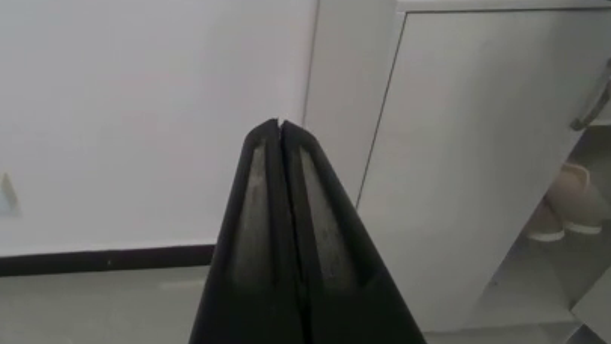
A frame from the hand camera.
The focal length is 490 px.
Prompt: I need to know which of the surface at (590, 86) and the surface at (213, 213) is farther from the camera. Return JSON.
Response: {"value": "surface at (213, 213)"}

Prompt: Estimate the camera's range to the surface at (112, 266). In cm, please. Return JSON.
Response: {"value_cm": 99.8}

Prompt: How far into the scene is the surface at (558, 291), counting from the camera, in cm? Return JSON.
Response: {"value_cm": 98.6}

Prompt: Tell me if the surface at (11, 77) is farther away than the surface at (150, 297). Return JSON.
Response: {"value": false}

